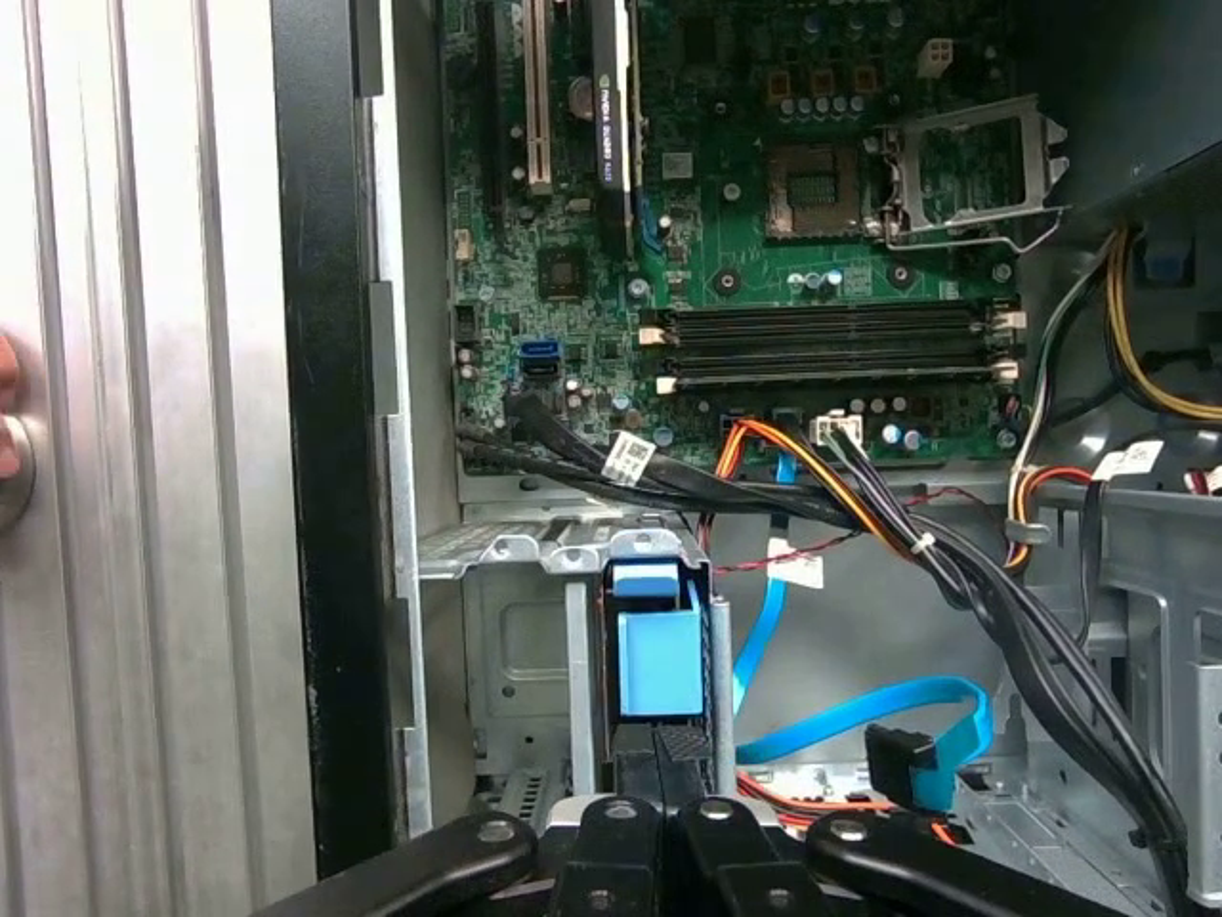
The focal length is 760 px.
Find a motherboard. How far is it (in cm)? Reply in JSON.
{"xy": [732, 209], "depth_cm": 32.7}
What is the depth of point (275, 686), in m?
0.358
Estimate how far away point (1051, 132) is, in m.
0.296
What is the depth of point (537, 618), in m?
0.350
